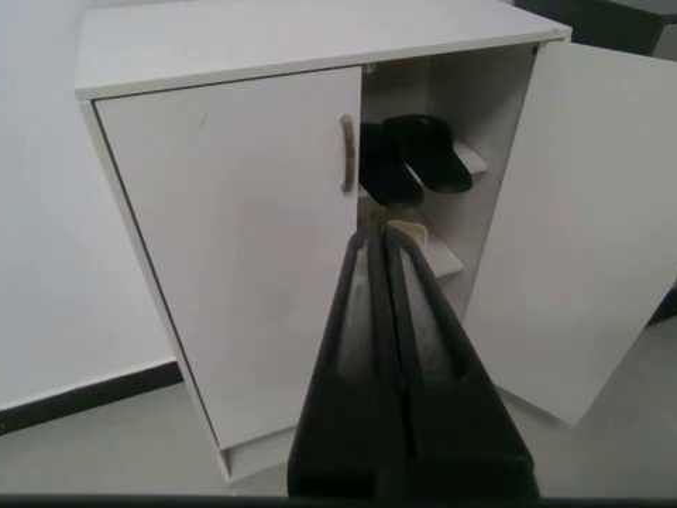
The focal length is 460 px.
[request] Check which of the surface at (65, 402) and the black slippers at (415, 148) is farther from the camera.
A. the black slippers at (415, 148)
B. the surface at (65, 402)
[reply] B
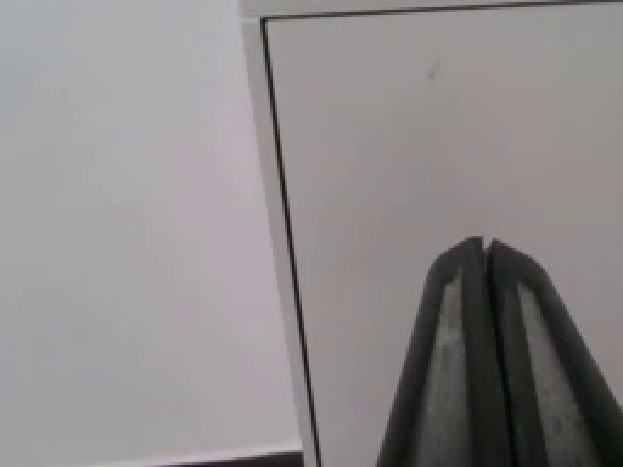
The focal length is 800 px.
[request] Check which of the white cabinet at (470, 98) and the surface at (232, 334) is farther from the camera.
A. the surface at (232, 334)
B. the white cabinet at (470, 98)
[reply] A
